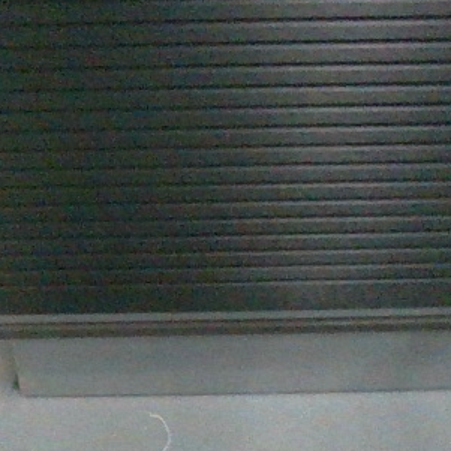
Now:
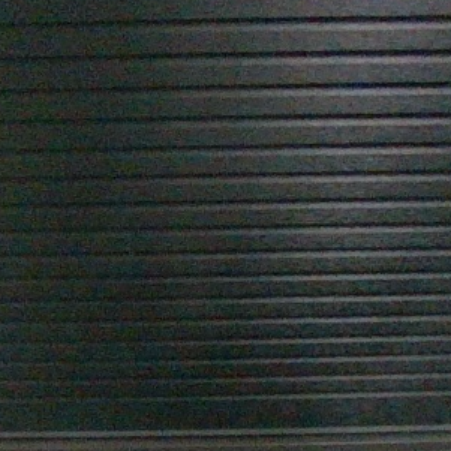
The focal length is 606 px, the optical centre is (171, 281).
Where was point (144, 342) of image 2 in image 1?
[158, 242]
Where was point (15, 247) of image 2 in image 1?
[65, 164]
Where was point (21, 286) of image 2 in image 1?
[68, 195]
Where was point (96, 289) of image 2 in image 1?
[123, 198]
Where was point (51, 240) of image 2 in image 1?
[92, 159]
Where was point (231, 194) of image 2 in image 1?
[224, 125]
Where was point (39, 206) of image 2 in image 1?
[84, 131]
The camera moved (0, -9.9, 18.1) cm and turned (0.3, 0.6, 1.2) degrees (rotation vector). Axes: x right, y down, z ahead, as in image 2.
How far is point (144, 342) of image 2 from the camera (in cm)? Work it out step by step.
Same point in image 1: (158, 242)
Lens distortion: small
Without the rotation = (158, 242) rotated by (-0.3, -0.6, -1.2) degrees = (151, 246)
Disparity in y = 246 - 342 = -96 px
Pixels from centre = 246 - 281 = -35 px
Depth = (focal length · move down - pixels from centre · move ahead) / disparity = (606 · (-9.9) - (-35) · 18.1) / (-96) = (-5999.4 - (-633.5)) / (-96) = -5365.9 / (-96) = 55.9 cm
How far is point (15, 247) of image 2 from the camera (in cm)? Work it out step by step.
Same point in image 1: (65, 164)
Lens distortion: small
Without the rotation = (65, 164) rotated by (-0.3, -0.6, -1.2) degrees = (56, 169)
Disparity in y = 169 - 247 = -78 px
Pixels from centre = 169 - 281 = -112 px
Depth = (focal length · move down - pixels from centre · move ahead) / disparity = (606 · (-9.9) - (-112) · 18.1) / (-78) = (-5999.4 - (-2027.2)) / (-78) = -3972.2 / (-78) = 50.9 cm
